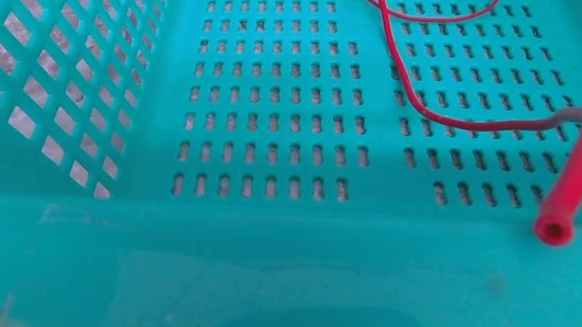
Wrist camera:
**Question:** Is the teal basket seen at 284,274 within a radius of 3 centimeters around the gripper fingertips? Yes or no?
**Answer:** no

